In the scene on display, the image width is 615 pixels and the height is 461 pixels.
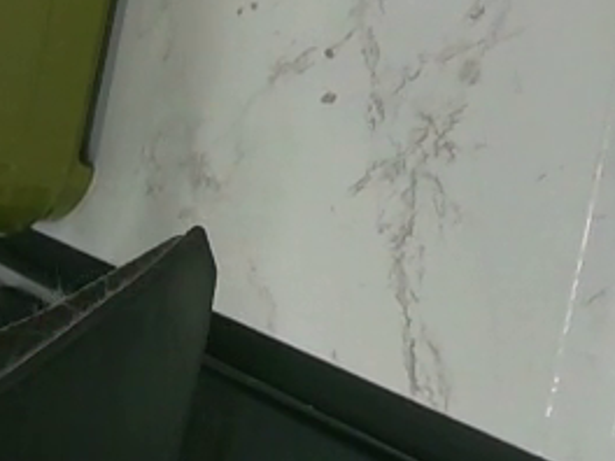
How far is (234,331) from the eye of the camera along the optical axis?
56.1 centimetres

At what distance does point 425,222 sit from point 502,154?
5.6cm

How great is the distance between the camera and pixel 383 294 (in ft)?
1.587

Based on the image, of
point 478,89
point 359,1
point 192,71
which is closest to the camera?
point 478,89

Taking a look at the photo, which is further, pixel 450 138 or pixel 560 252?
pixel 450 138

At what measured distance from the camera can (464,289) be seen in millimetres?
450

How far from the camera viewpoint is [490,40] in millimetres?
440

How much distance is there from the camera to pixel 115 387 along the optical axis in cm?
11.9

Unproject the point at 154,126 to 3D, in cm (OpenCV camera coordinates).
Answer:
(-9.6, -6.8, 61.0)

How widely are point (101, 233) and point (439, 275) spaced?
27.3 centimetres

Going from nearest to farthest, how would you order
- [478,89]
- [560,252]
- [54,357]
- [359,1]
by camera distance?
[54,357] < [560,252] < [478,89] < [359,1]

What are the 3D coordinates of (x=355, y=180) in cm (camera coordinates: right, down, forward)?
(2.7, -2.7, 49.7)

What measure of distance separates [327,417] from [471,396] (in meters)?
0.095

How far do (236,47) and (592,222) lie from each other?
0.258 metres

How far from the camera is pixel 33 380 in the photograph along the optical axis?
0.099m

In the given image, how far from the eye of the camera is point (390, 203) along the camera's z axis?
481 mm

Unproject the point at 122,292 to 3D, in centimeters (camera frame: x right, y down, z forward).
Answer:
(-2.3, 0.7, 12.2)

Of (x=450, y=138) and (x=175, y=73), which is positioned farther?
(x=175, y=73)

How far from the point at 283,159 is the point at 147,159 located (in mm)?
119

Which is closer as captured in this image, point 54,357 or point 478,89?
point 54,357

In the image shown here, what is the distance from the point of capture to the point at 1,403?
93mm

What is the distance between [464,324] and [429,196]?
67 millimetres

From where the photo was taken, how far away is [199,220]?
0.580m
